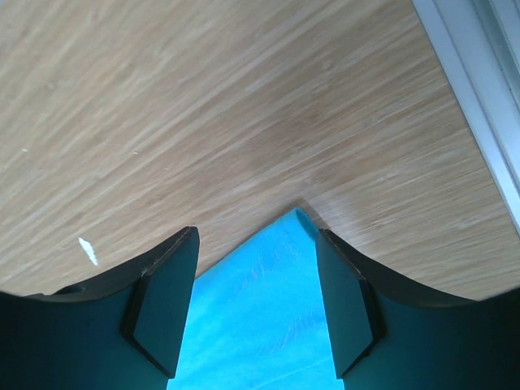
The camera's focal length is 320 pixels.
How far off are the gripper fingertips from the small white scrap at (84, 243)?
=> roughly 8.1 inches
